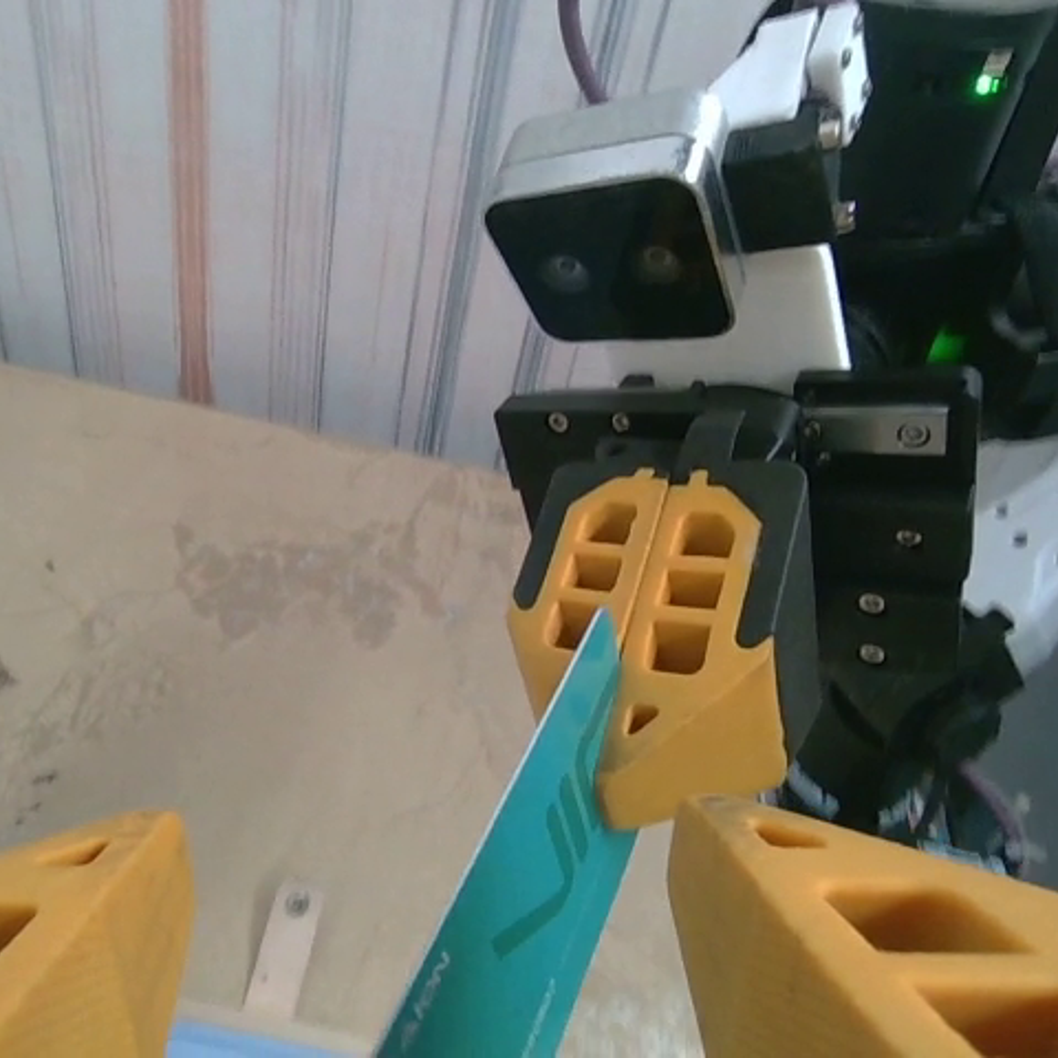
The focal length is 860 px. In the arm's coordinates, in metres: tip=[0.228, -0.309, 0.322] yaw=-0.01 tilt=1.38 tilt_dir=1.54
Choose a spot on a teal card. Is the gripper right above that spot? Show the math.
Teal card: at (494, 990)
Spot straight below the gripper: (402, 931)
Error right in the image ≈ 0.015 m
Error up in the image ≈ 0.001 m
Image right, in the arm's axes = (cos(yaw), sin(yaw)) = (cos(-0.01), sin(-0.01)) = (1.000, -0.010)
Image up, in the arm's axes = (-sin(yaw), cos(yaw)) = (0.010, 1.000)
Move = error right × image right + error up × image up = 0.015 × (1.000, -0.010) + 0.001 × (0.010, 1.000) = (0.015, 0.001) m
Goal = tip + move = (0.228, -0.309) + (0.015, 0.001) = (0.243, -0.308) m
Length of the move = √(0.015² + 0.001²) = 0.015 m
Lined up (within 0.02 m)? 0.015 < 0.02, so yes
